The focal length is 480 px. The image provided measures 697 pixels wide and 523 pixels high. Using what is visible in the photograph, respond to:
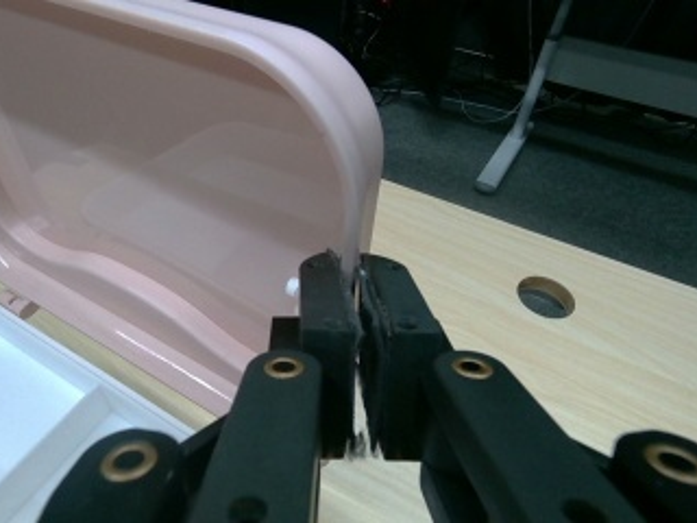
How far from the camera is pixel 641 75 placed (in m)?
1.519

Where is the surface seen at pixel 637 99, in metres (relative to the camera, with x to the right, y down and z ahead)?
(0.902, -0.511, 1.566)

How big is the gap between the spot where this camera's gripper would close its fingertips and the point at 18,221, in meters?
0.198

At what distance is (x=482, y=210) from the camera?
1.528 meters

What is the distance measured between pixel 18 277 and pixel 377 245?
1.021 feet

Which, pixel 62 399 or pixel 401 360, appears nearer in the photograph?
pixel 401 360

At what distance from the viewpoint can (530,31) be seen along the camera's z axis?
1.870 meters

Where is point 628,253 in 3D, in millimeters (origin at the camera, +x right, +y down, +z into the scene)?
(805, -22, 1441)

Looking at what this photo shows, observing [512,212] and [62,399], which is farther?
[512,212]

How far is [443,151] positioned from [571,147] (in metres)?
0.492

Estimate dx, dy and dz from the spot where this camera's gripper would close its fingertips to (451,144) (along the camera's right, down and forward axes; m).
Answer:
(0.376, -0.435, 1.667)

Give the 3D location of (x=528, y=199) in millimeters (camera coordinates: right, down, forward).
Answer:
(575, -201, 1585)

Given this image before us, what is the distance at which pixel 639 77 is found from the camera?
1526 mm

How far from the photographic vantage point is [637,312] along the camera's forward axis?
1.420 feet

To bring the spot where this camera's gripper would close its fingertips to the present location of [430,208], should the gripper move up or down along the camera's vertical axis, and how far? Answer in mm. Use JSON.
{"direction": "up", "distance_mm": 63}

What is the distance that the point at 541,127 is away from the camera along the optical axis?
1.903 m

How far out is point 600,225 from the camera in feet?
4.987

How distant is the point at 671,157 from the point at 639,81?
1.444 ft

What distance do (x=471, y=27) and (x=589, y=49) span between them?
567 mm

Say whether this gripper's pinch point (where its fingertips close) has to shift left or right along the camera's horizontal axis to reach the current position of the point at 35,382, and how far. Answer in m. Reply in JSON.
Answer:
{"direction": "left", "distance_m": 0.153}

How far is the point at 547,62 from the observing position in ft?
5.179

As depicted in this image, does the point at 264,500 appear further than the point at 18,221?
No

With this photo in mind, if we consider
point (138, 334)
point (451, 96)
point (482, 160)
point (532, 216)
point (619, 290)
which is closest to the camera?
point (138, 334)

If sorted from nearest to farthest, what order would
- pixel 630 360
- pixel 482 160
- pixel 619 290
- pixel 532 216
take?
pixel 630 360 → pixel 619 290 → pixel 532 216 → pixel 482 160

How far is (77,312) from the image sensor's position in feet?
0.710

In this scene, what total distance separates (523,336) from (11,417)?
0.359 meters

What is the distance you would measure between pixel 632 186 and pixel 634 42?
0.471 metres
